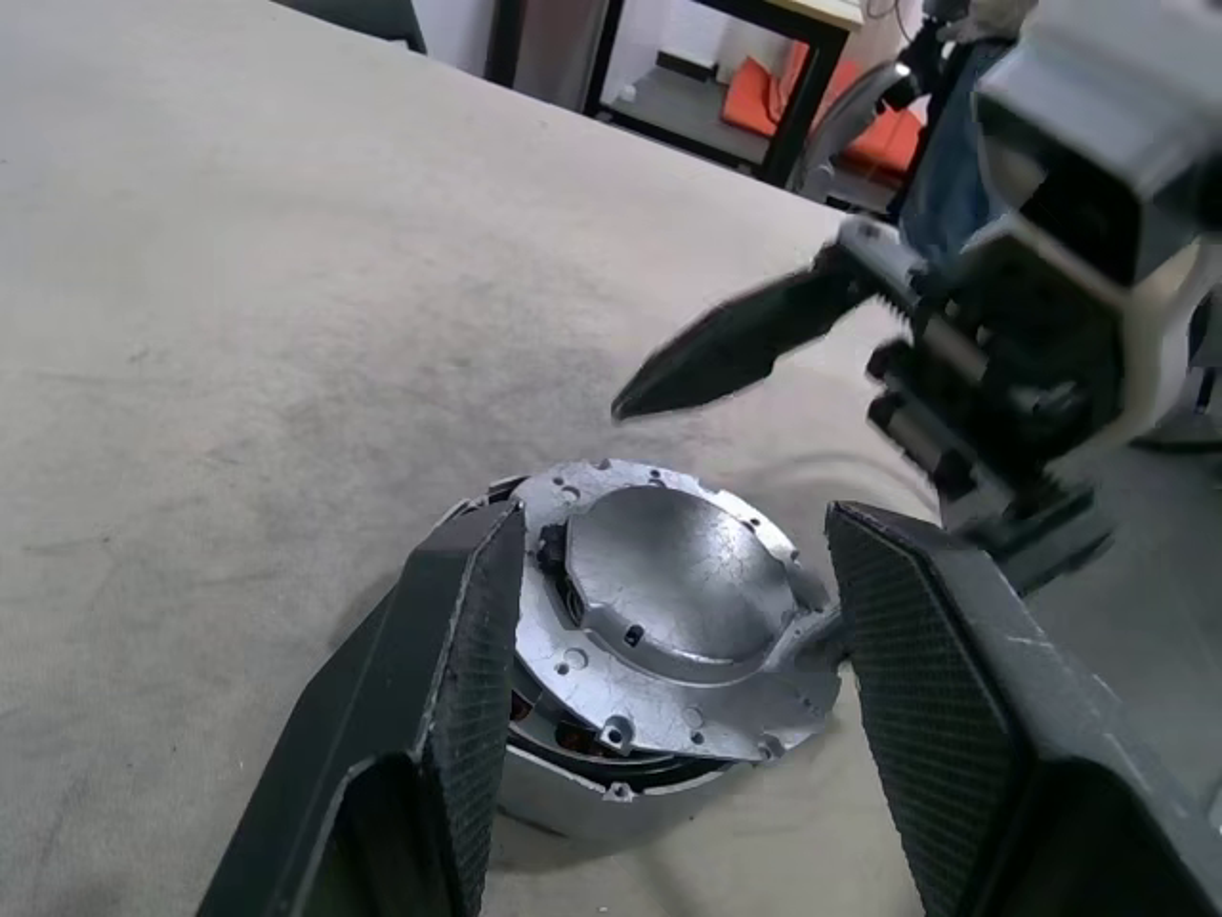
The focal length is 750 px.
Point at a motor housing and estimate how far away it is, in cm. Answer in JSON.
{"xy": [571, 763], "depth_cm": 14.0}
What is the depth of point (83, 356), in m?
0.223
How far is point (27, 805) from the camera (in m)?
0.133
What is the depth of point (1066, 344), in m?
0.163
